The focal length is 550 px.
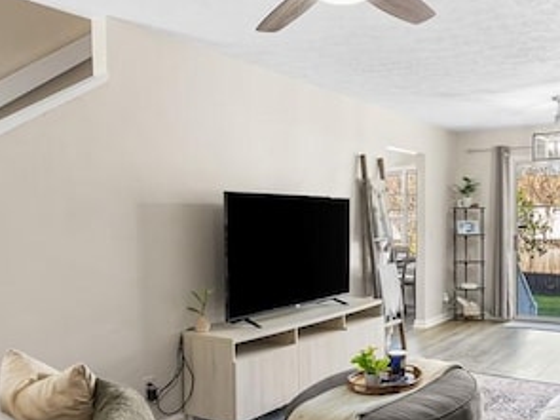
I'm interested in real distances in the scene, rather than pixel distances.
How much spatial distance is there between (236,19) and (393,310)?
11.2 ft

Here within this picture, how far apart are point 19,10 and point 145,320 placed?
2365mm

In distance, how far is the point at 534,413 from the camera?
336 cm

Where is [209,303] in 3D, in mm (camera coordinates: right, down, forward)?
(-462, 666, 3994)

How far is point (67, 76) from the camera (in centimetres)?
433

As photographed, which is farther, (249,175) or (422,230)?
(422,230)

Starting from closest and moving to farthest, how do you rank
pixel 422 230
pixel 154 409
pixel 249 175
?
pixel 154 409
pixel 249 175
pixel 422 230

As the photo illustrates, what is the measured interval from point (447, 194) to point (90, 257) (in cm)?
481

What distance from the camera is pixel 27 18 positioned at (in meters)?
4.30

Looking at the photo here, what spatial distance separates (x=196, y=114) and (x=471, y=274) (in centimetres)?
448

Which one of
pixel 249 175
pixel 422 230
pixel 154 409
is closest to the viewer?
pixel 154 409

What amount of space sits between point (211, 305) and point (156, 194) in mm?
870

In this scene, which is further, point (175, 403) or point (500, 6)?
point (175, 403)

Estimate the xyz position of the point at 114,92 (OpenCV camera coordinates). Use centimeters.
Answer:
(-95, -70, 357)

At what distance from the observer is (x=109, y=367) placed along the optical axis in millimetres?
3443

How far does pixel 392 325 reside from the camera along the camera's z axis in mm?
5572

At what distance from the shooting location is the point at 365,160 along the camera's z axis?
5.43 meters

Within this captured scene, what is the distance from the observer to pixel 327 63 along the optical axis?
4.20 meters

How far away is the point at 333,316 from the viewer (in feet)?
14.0

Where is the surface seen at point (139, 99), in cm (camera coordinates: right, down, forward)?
(-83, -68, 367)

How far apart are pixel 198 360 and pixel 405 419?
177cm

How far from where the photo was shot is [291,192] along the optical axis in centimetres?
465

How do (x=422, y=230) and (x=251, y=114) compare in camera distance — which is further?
(x=422, y=230)
